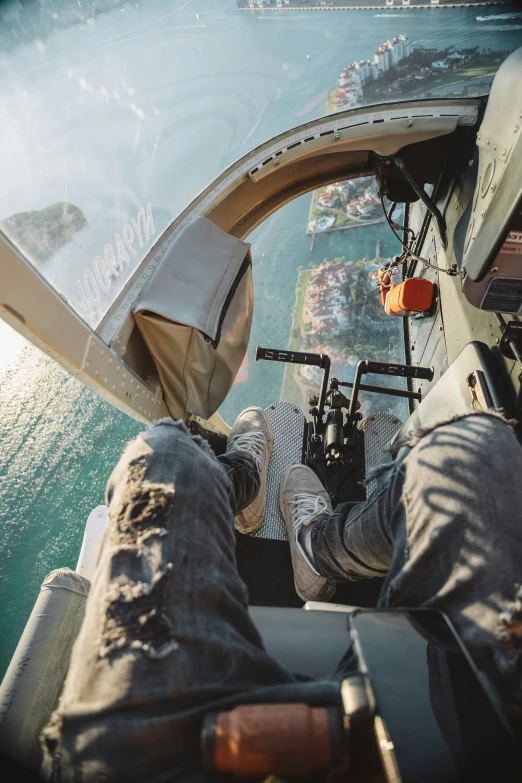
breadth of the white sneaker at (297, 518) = 3 in
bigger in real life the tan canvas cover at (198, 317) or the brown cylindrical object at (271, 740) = The tan canvas cover
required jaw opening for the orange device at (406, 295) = 4 in
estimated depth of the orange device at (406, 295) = 46 in
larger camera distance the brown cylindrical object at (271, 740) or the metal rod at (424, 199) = The metal rod
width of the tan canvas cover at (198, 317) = 8 in
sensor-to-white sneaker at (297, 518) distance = 34 in
